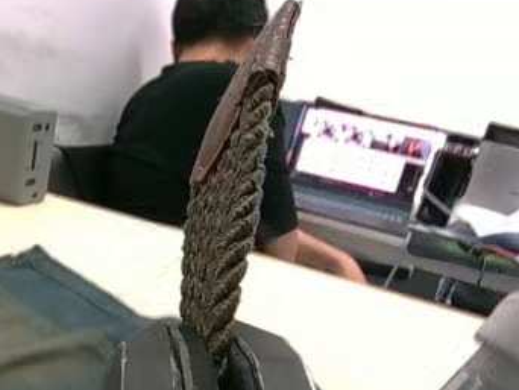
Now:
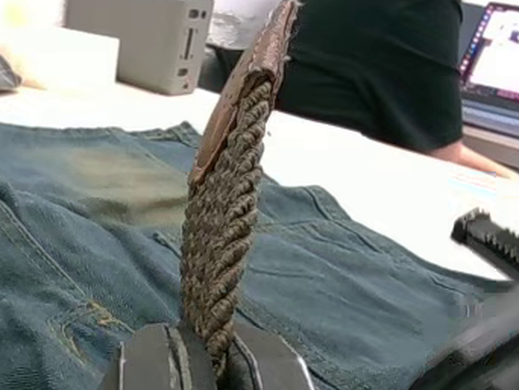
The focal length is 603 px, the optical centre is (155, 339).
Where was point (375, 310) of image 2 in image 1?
out of view
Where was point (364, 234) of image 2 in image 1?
hidden
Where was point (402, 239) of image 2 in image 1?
hidden
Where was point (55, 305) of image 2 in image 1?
out of view
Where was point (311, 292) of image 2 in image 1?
out of view
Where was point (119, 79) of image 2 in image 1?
out of view
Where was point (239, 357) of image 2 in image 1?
on the gripper
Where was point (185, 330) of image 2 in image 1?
on the gripper
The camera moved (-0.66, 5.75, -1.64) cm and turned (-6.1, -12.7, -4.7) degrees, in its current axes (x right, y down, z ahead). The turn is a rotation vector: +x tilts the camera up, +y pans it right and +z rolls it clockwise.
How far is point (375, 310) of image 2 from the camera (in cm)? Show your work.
Same point in image 1: out of view, so can't triangulate
Depth by eye ≈ 31.2 cm
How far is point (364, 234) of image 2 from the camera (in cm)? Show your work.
Same point in image 1: hidden, so can't triangulate
Depth by eye ≈ 41.7 cm
